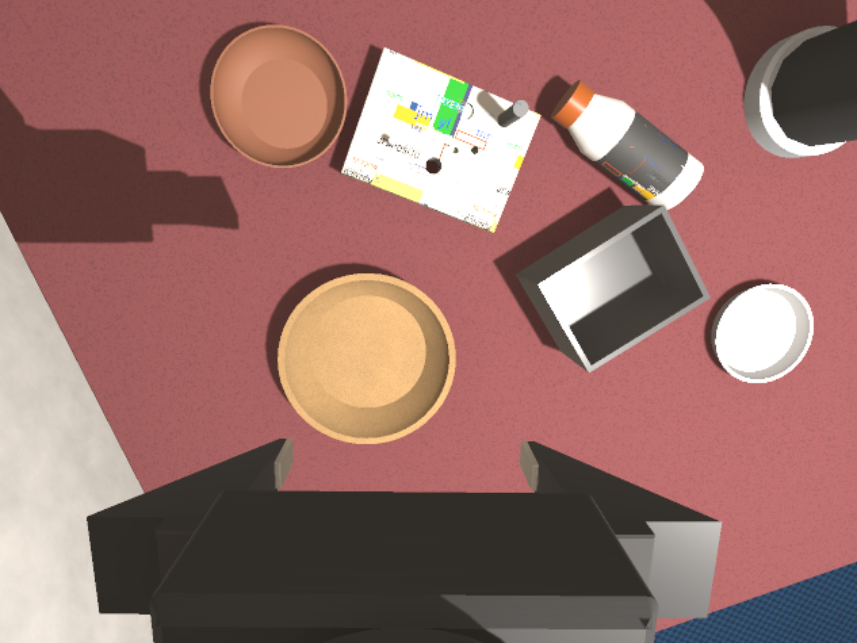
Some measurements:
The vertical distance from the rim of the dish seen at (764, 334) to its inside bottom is 1 centimetre.
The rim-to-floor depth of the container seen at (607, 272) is 6 centimetres.
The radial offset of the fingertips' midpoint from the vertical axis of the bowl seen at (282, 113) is 16 centimetres.
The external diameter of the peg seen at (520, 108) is 1 centimetre.
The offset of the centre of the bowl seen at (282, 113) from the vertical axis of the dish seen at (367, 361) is 19 centimetres.
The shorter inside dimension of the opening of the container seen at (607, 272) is 7 centimetres.
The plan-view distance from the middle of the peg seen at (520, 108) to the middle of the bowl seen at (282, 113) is 16 centimetres.
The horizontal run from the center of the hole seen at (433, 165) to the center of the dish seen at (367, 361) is 15 centimetres.
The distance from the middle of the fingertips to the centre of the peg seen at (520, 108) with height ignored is 15 centimetres.
